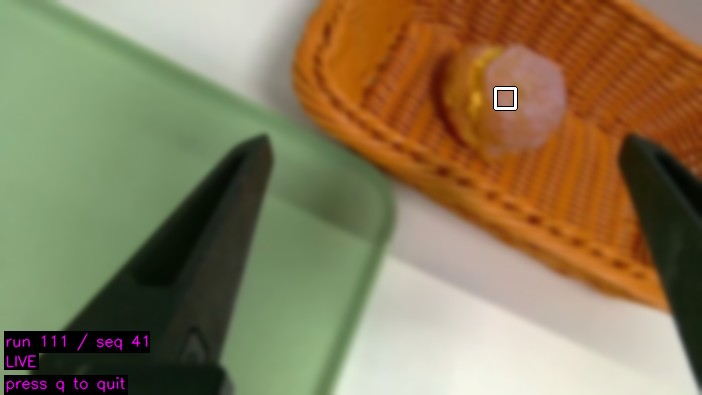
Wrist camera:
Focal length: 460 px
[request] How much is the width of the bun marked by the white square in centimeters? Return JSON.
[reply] {"estimate_cm": 7.3}
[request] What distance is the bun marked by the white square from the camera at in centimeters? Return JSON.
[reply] {"estimate_cm": 26.1}
